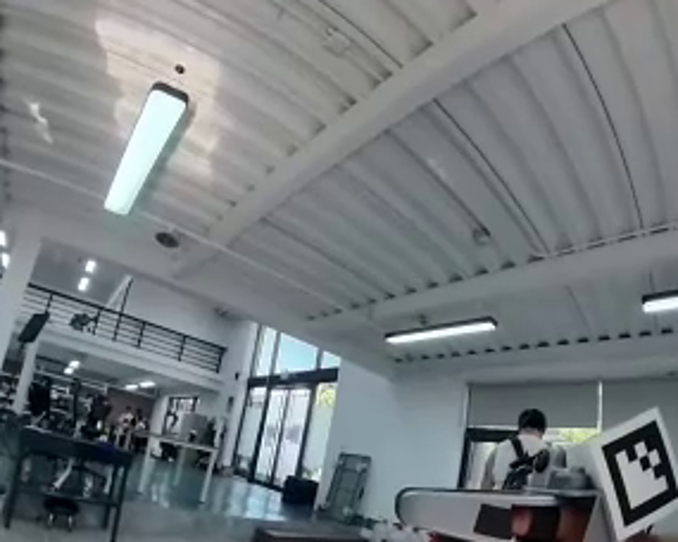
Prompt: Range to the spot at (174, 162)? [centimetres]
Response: About 248.8 centimetres

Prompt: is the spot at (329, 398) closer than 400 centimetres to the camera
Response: No

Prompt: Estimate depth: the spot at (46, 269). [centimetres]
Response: About 423.2 centimetres

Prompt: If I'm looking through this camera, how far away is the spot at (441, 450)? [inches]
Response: About 194.2 inches

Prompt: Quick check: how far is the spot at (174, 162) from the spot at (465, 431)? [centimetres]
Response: About 488.5 centimetres

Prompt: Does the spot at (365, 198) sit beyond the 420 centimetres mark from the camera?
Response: No

